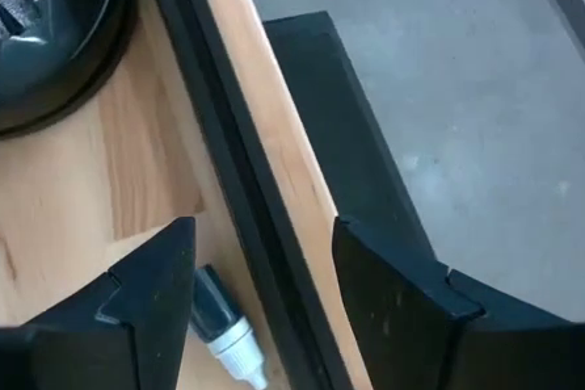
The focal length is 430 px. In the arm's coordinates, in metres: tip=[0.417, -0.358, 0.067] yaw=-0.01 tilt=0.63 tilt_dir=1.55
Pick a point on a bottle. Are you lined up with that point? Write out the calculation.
Bottle: at (223, 326)
Where the gripper would land, going straight down: (260, 257)
Gap right in the image ≈ -0.014 m
Gap up in the image ≈ -0.025 m
Image right, in the arm's axes = (cos(yaw), sin(yaw)) = (cos(-0.01), sin(-0.01)) = (1.000, -0.010)
Image up, in the arm's axes = (-sin(yaw), cos(yaw)) = (0.010, 1.000)
Move = gap right * image right + gap up * image up = -0.014 * (1.000, -0.010) + (-0.025) * (0.010, 1.000) = (-0.014, -0.025) m
Target = tip + move = (0.417, -0.358) + (-0.014, -0.025) = (0.403, -0.383) m
Distance to move = sqrt((-0.014)^2 + (-0.025)^2) = 0.029 m
Lined up (within 0.02 m)? 0.029 >= 0.02, so no
